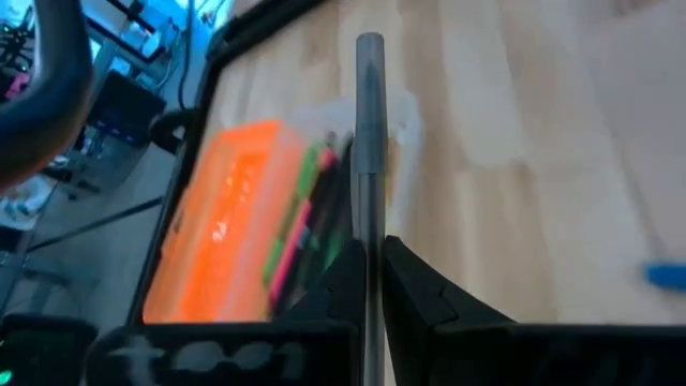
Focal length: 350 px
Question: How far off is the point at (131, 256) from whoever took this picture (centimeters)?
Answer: 235.3 cm

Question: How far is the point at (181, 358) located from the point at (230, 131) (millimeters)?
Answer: 377 mm

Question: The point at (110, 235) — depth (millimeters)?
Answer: 2704 mm

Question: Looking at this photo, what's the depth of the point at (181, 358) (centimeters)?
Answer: 3.5 cm

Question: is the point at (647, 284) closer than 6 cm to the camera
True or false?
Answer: False

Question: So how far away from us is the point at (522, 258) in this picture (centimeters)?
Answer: 19.2 cm

